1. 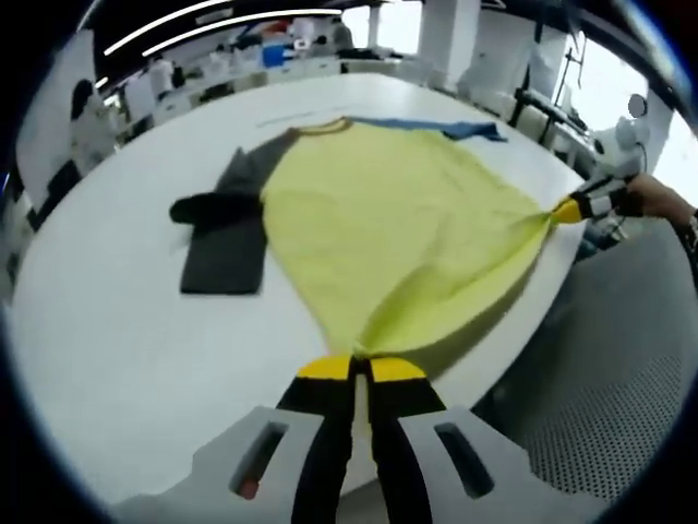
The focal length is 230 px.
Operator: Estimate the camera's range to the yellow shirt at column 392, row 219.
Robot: about 235mm
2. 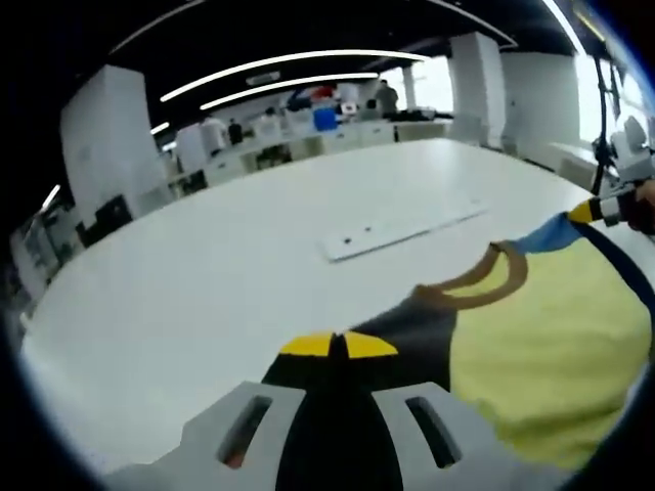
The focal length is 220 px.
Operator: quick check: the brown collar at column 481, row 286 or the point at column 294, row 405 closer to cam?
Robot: the point at column 294, row 405
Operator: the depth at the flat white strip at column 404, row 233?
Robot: about 259mm
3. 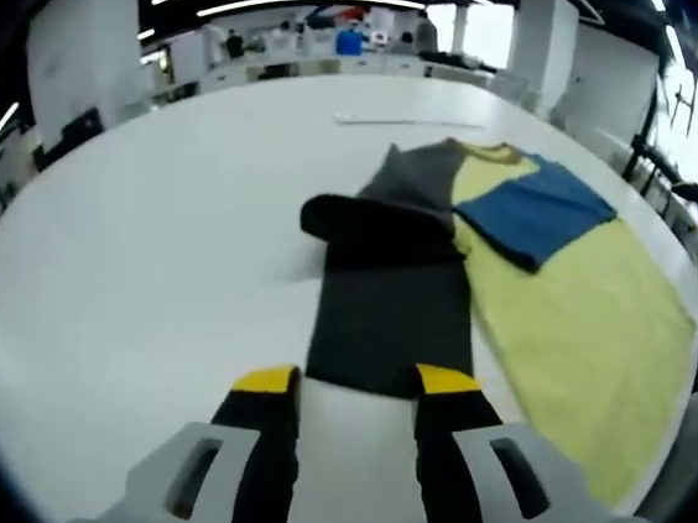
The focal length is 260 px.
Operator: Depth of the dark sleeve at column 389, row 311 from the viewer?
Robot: about 145mm
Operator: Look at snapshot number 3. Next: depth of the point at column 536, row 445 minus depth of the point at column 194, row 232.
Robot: about -145mm
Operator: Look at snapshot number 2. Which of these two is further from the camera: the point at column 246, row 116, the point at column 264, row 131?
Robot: the point at column 246, row 116
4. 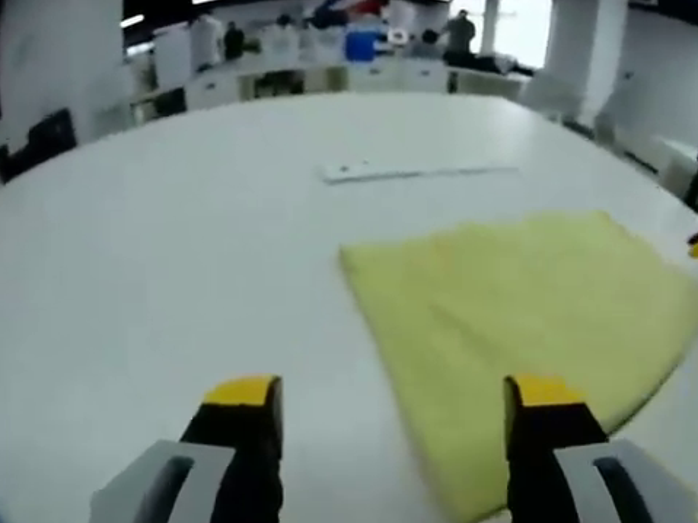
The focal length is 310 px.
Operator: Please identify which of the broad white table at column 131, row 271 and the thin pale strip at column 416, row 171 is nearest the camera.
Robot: the broad white table
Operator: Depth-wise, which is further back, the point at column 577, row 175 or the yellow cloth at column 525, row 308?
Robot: the point at column 577, row 175
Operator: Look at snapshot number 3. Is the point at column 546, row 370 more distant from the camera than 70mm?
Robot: yep
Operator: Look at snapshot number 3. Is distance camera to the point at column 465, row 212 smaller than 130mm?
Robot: nope
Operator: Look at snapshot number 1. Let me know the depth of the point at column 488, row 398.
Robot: about 127mm
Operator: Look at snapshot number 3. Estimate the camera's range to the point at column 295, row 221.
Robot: about 199mm
